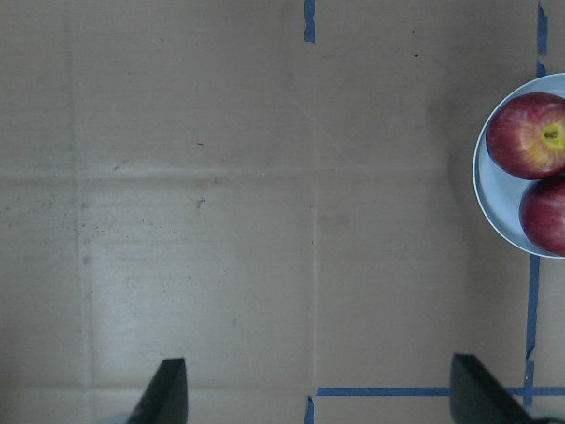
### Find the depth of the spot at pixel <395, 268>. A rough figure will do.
460 mm

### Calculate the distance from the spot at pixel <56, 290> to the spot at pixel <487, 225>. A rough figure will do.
467 mm

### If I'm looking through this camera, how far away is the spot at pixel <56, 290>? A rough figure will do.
471 mm

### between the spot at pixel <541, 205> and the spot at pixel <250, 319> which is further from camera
the spot at pixel <250, 319>

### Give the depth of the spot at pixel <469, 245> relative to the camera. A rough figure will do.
456 mm

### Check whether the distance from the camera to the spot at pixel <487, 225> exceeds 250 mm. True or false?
true

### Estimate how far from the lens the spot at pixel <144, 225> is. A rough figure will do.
462 mm

